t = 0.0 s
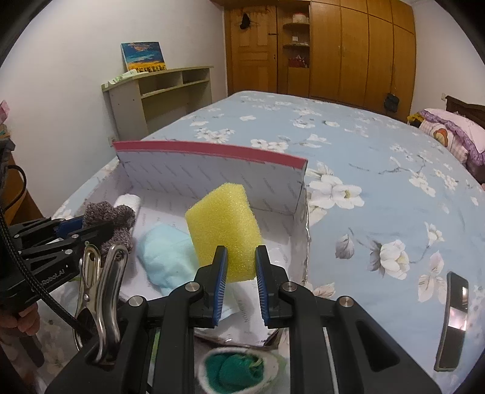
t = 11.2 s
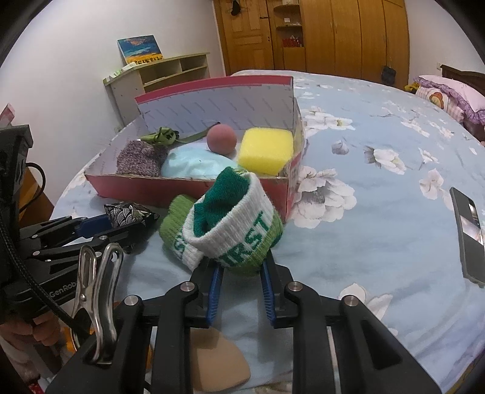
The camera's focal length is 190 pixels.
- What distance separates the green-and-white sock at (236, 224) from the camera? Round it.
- 3 inches
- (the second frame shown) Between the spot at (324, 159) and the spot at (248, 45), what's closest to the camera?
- The spot at (324, 159)
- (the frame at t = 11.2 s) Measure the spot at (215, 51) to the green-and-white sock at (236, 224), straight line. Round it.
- 135 inches
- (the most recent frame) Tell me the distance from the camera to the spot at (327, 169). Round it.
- 8 inches
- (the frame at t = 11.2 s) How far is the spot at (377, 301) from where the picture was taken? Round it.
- 4 inches
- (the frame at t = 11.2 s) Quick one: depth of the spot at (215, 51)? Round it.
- 92 inches
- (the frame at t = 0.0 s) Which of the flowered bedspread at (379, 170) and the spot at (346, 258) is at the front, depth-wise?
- The spot at (346, 258)
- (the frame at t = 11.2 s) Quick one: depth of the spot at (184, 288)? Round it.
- 3 inches
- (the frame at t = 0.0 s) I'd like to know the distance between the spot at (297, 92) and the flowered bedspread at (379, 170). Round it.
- 102 inches
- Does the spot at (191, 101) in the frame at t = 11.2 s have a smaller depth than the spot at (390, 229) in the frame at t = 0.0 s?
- No
